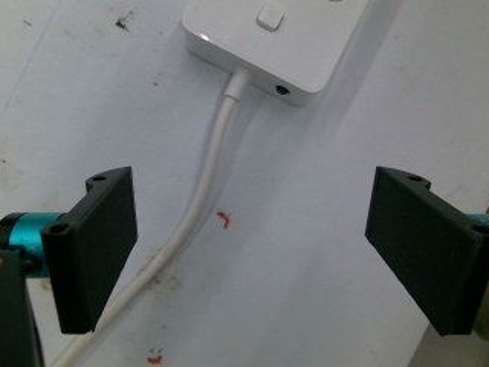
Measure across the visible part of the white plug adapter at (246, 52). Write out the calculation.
Real size ≈ 8.3 cm
Endpoints: (194, 52), (341, 52)
Size in the image = 341 - 194 = 147 px
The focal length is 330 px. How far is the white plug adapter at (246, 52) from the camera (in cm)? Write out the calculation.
Depth = focal length * real size / size in the image = 330 * 8.3 / 147 = 18.6 cm
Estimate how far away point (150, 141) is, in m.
0.205
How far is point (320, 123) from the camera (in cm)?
20.7
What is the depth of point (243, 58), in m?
0.176
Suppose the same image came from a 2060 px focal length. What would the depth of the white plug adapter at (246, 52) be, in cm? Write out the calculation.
Depth = focal length * real size / size in the image = 2060 * 8.3 / 147 = 116.3 cm
